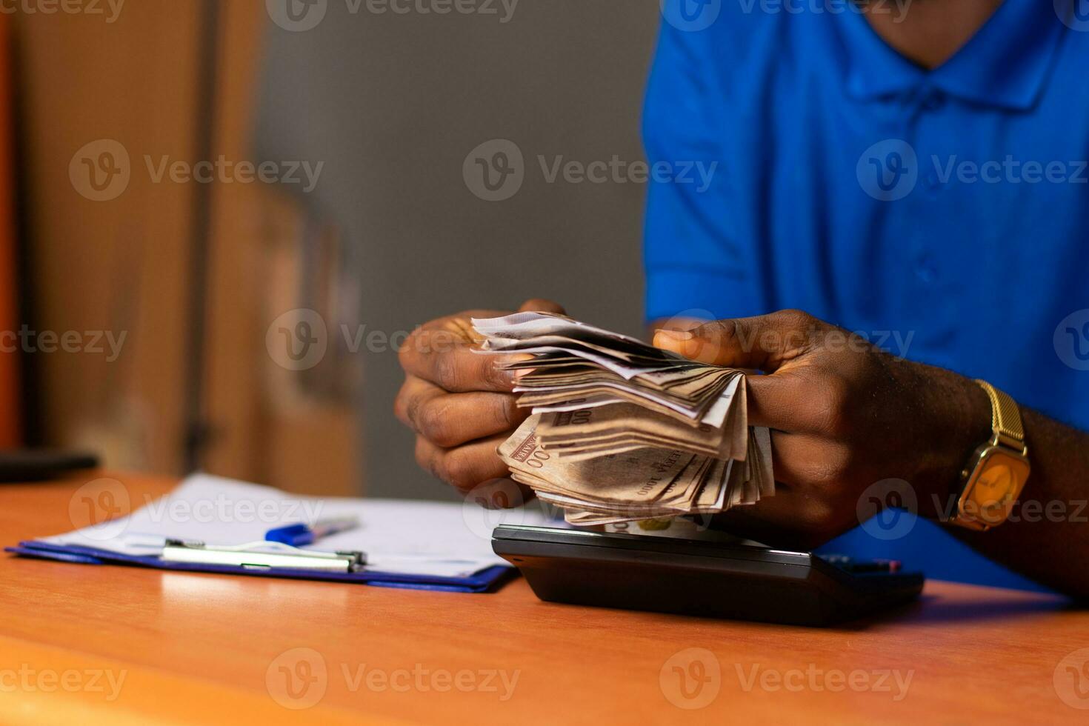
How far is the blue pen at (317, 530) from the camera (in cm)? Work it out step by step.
Opposite edges: (263, 539), (357, 526)
True span across the view ≈ 4.5 cm
Span in the image = √((357 - 263)² + (539 - 526)²) = 95 px
Focal length ≈ 2720 px
Depth = focal length × true span / span in the image = 2720 × 4.5 / 95 = 128.8 cm
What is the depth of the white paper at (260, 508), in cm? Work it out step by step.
Opposite edges: (45, 537), (504, 564)
True span across the view ≈ 22.7 cm
Span in the image = √((504 - 45)² + (564 - 537)²) = 460 px
Depth = focal length × true span / span in the image = 2720 × 22.7 / 460 = 134.2 cm
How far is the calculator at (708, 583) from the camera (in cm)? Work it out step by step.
Opposite edges: (493, 551), (923, 591)
True span across the view ≈ 18.4 cm
Span in the image = √((923 - 493)² + (591 - 551)²) = 432 px
Depth = focal length × true span / span in the image = 2720 × 18.4 / 432 = 115.9 cm
